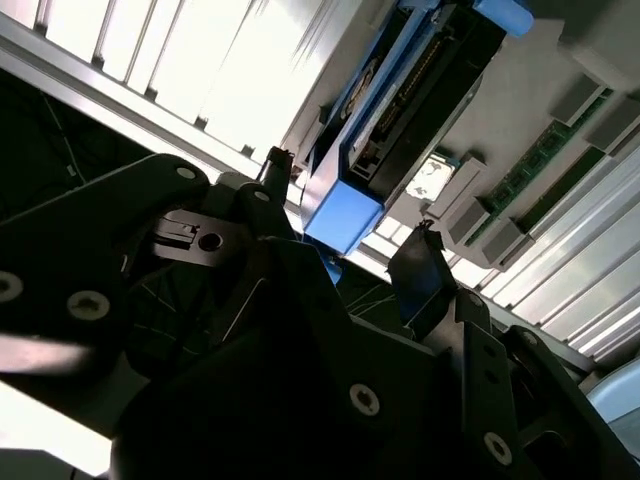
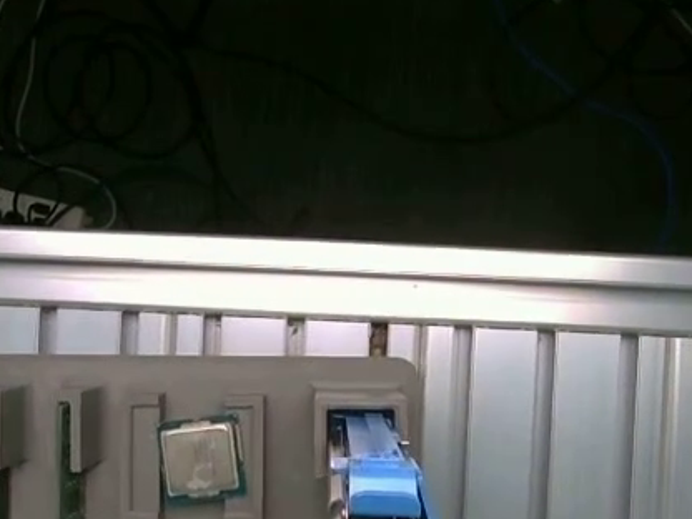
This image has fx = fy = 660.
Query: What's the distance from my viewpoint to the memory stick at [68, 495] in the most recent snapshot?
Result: The memory stick at [68, 495] in the most recent snapshot lies at roughly 11.3 inches from the camera.
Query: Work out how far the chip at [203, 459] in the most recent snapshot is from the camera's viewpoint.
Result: The distance from the camera to the chip at [203, 459] in the most recent snapshot is 11.6 inches.
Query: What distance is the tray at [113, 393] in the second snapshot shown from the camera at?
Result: From the lens, the tray at [113, 393] in the second snapshot shown is about 11.9 inches away.
